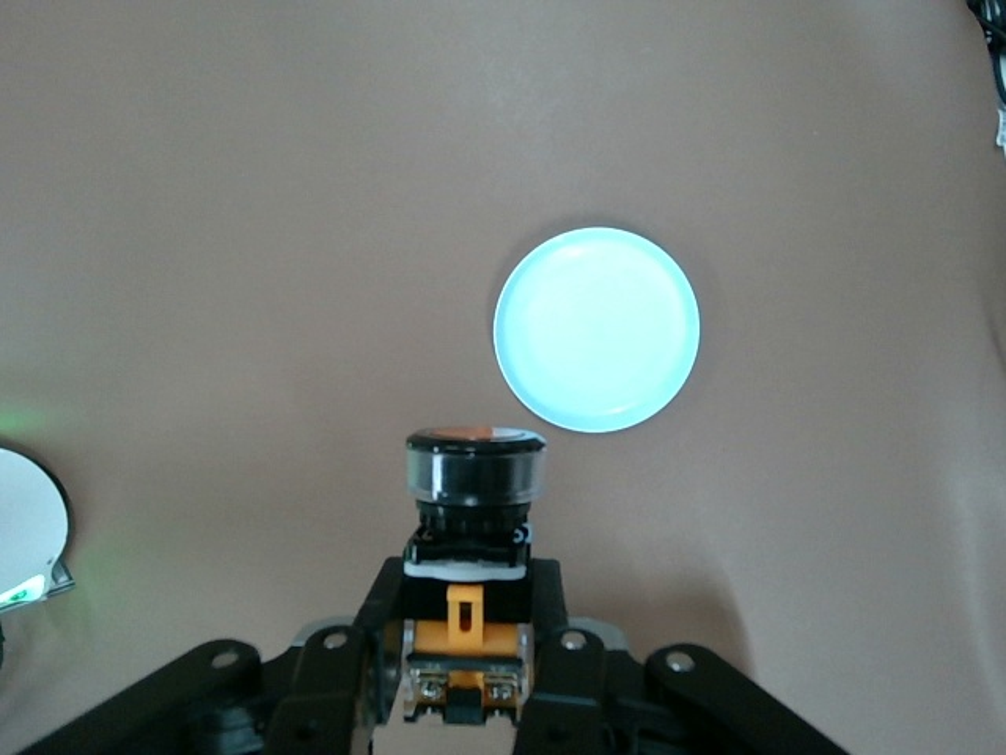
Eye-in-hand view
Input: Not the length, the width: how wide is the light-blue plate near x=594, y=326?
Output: 18.6 centimetres
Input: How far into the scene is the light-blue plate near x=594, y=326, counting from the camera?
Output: 56.6 centimetres
